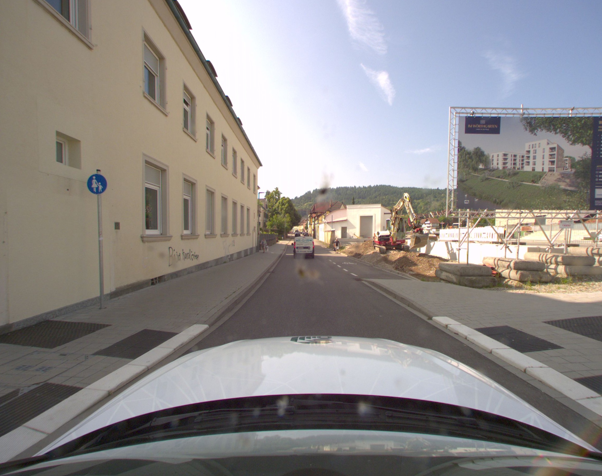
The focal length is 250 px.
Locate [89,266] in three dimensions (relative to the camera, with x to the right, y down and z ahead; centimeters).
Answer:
(-446, 59, 545)

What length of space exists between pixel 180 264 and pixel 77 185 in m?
4.83

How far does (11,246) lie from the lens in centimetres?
402

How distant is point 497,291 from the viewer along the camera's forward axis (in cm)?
634

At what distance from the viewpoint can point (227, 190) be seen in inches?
617

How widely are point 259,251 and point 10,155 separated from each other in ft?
75.9

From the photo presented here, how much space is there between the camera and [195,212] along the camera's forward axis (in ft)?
36.0

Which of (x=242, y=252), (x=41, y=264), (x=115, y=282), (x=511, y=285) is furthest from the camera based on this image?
(x=242, y=252)

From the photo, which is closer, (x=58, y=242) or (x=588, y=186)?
(x=58, y=242)

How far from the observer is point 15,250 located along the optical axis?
160 inches

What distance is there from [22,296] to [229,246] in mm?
12035

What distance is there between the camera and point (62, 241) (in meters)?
4.85

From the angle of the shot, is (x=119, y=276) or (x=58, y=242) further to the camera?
(x=119, y=276)

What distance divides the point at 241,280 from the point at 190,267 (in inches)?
104

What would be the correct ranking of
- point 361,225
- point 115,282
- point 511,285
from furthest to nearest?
point 361,225 > point 511,285 > point 115,282

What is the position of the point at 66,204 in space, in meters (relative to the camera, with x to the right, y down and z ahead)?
(-4.45, -0.63, 4.90)

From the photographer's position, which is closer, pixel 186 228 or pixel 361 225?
pixel 186 228

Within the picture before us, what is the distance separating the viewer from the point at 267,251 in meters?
27.8

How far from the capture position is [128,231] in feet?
21.9

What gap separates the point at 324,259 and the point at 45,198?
17.6 metres

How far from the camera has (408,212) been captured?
15626mm

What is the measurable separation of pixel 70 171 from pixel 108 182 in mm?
632

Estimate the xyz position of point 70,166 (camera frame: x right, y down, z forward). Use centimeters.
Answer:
(-470, -143, 529)
